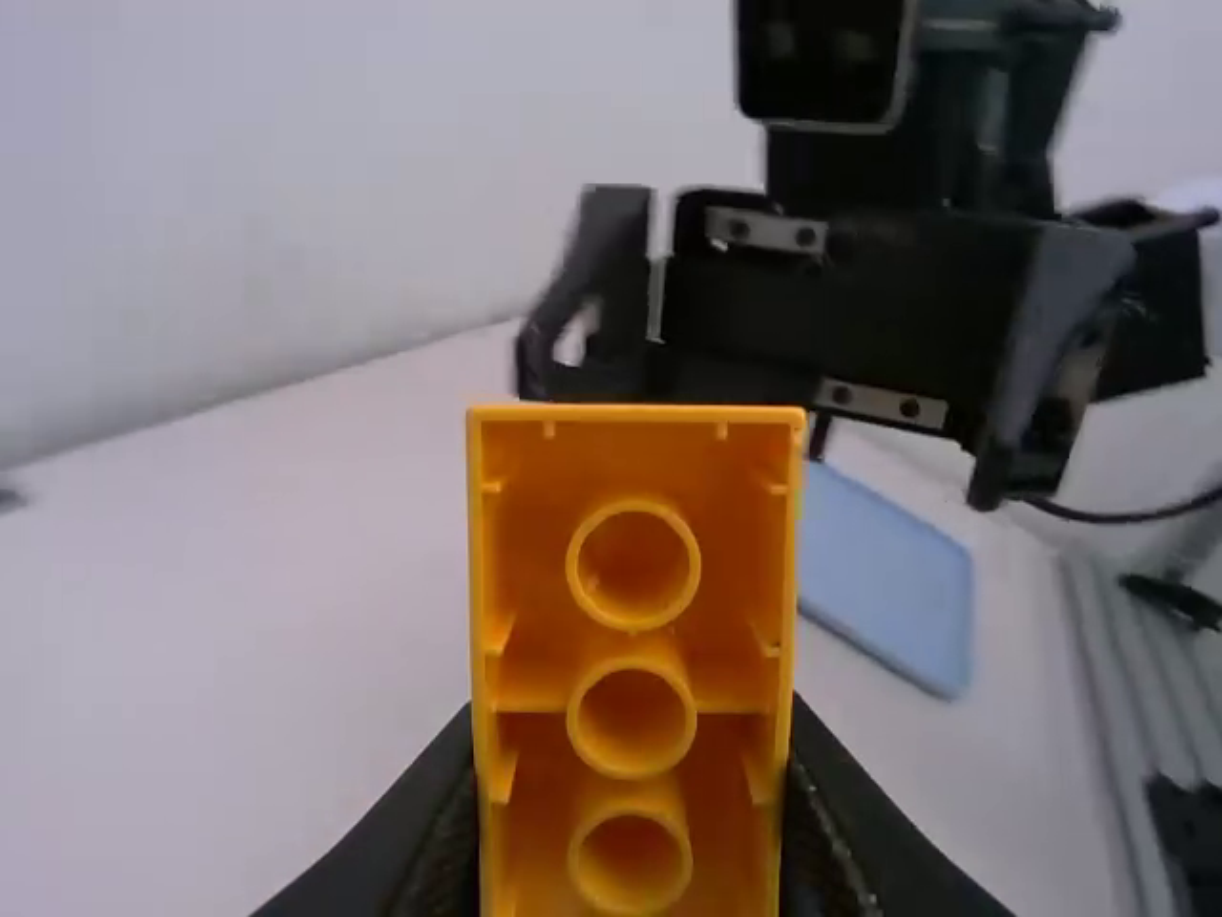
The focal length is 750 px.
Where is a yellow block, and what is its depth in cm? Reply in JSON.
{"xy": [634, 597], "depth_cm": 8.0}
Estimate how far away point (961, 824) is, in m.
0.47
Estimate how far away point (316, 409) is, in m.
0.57
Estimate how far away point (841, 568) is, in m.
0.66
